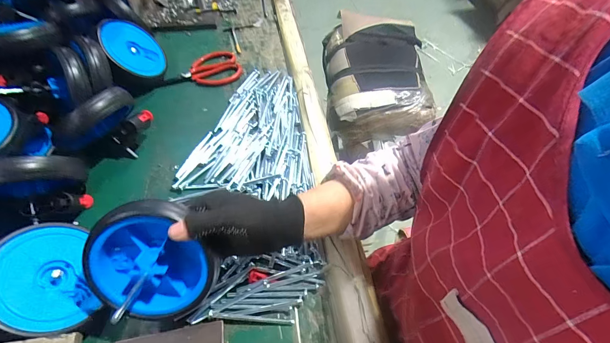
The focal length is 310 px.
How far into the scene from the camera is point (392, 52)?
0.938 metres

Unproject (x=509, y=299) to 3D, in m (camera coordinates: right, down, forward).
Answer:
(0.133, 0.083, 0.201)

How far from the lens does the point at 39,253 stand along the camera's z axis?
0.351 meters

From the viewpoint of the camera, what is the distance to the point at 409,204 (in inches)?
15.54

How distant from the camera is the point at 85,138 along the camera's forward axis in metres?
0.488

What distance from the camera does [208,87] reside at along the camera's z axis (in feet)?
2.069

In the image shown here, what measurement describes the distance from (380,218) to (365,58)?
676 millimetres

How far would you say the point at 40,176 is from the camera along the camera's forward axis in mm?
402

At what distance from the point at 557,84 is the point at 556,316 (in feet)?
0.458

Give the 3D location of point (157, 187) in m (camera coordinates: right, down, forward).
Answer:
(-0.238, 0.025, 0.499)

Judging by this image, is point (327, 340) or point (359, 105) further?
point (359, 105)

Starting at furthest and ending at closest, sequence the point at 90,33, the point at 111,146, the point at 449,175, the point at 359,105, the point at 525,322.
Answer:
the point at 359,105
the point at 90,33
the point at 111,146
the point at 449,175
the point at 525,322

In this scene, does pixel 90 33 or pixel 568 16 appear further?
pixel 90 33

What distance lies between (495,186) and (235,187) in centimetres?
34.6

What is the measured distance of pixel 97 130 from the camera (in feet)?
1.596

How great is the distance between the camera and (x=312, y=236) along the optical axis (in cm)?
35.4

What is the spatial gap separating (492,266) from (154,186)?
47.2 centimetres

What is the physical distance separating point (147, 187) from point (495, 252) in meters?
0.483

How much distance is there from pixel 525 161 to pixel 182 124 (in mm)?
541

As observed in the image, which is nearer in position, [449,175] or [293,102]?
[449,175]

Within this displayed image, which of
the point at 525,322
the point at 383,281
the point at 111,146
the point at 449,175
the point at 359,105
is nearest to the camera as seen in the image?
the point at 525,322

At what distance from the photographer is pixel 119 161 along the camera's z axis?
528mm

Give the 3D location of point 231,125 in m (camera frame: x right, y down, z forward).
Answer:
(-0.131, -0.083, 0.551)
